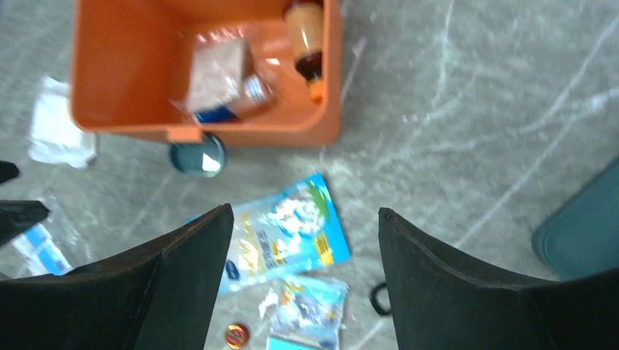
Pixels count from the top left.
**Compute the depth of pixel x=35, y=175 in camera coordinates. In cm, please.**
41.8cm

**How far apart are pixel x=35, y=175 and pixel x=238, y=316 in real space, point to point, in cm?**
33.4cm

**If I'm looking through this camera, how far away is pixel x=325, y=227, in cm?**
32.7cm

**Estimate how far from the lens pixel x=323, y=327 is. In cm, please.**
33.4cm

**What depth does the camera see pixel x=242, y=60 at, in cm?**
34.3cm

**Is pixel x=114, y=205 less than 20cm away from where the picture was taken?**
No

